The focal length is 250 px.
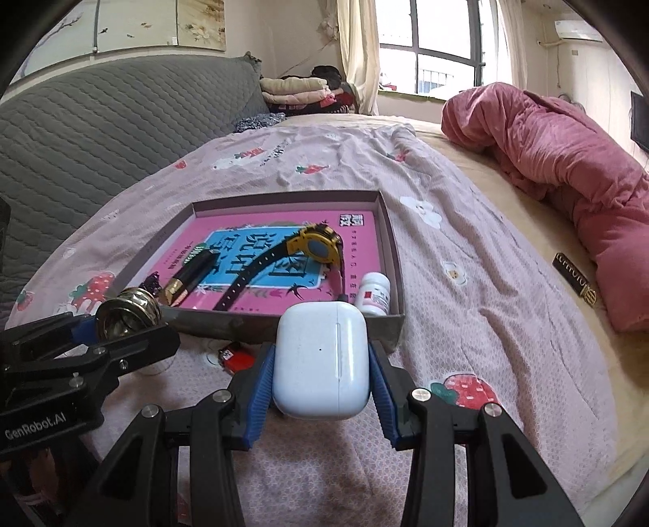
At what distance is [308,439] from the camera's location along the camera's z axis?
0.138 metres

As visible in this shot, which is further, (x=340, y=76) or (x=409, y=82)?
(x=409, y=82)

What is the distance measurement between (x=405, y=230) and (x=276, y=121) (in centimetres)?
141.8

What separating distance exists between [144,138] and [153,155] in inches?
3.42

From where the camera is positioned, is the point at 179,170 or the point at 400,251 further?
the point at 179,170

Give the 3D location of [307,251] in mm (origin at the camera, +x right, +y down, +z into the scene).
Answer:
(-15, -33, 250)

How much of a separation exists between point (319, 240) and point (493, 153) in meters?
0.859

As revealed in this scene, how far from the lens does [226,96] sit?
1045mm

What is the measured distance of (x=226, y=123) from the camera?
1.104 metres

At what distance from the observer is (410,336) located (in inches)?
7.03

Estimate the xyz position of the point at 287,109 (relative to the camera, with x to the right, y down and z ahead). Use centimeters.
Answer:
(-26.5, -133.7, 154.9)

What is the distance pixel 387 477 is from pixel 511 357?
0.470ft

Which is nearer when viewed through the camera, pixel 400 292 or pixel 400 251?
pixel 400 292

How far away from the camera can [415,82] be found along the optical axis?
7.704 feet

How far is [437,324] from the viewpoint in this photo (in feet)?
0.599

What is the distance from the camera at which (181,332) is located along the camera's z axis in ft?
0.661

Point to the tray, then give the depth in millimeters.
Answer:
[392,243], 236 millimeters

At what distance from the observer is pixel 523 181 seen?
462 mm
